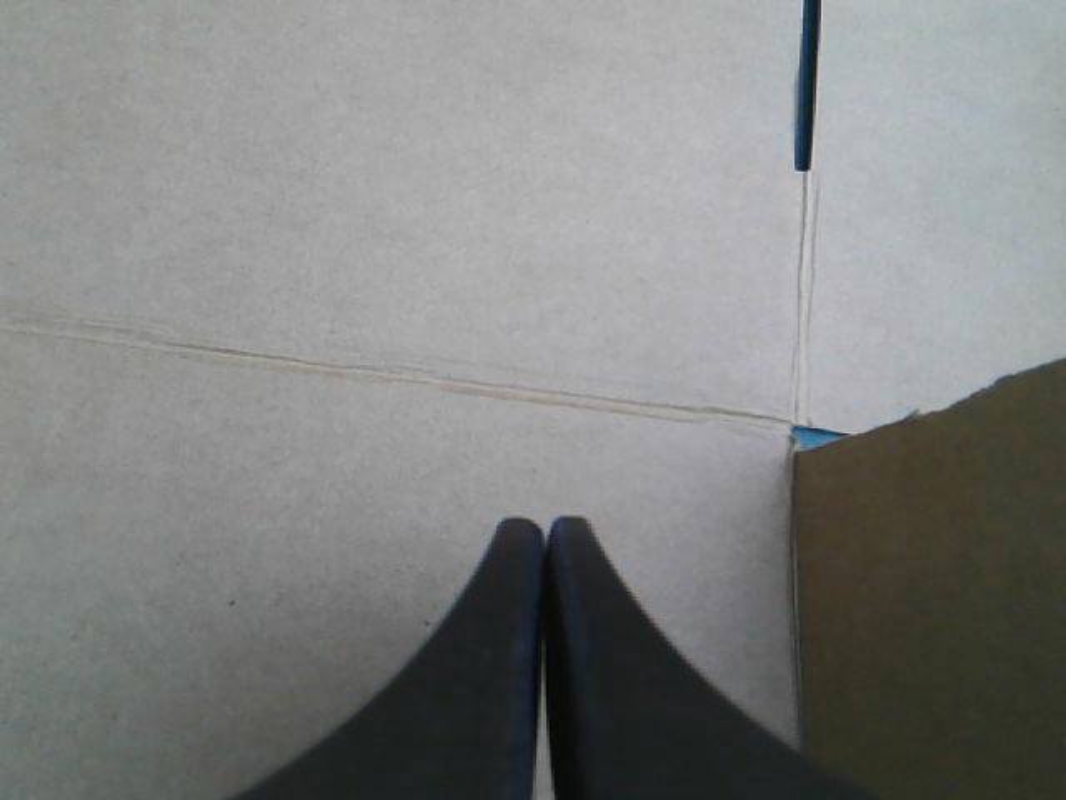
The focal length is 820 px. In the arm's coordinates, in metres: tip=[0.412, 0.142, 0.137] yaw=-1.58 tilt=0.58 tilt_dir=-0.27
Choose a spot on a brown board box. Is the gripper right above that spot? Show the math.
Brown board box: pixel (930, 517)
Going straight down, the gripper lands at: (493, 561)
Error right in the image: about 0.070 m
Error up in the image: about 0.010 m
Image right, in the arm's axes = (cos(yaw), sin(yaw)) = (cos(-1.58), sin(-1.58)) = (-0.009, -1.000)
Image up, in the arm's axes = (-sin(yaw), cos(yaw)) = (1.000, -0.009)
Move = error right * image right + error up * image up = 0.070 * (-0.009, -1.000) + 0.010 * (1.000, -0.009) = (0.009, -0.070) m
Target = tip + move = (0.412, 0.142) + (0.009, -0.070) = (0.421, 0.072) m
Distance to move = sqrt(0.009^2 + (-0.070)^2) = 0.071 m
Lined up (within 0.02 m)? 0.071 >= 0.02, so no
